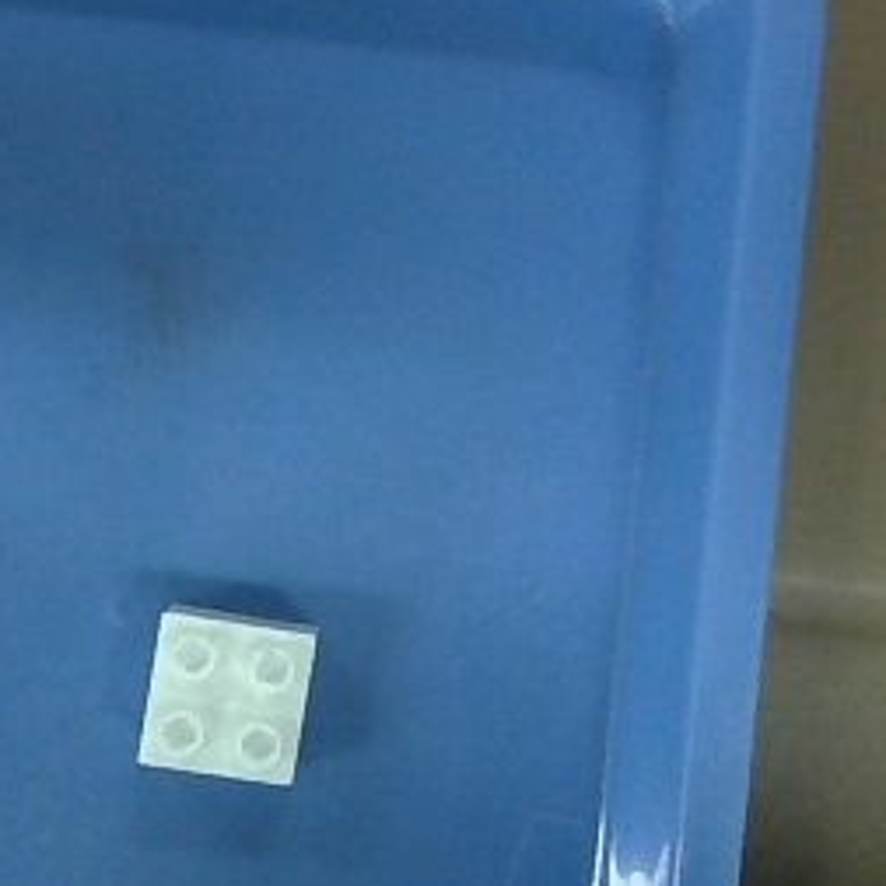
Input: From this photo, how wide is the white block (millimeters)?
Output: 30 mm
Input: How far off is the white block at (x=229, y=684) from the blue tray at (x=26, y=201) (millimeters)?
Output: 111 mm
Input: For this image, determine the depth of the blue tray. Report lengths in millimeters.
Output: 342 mm
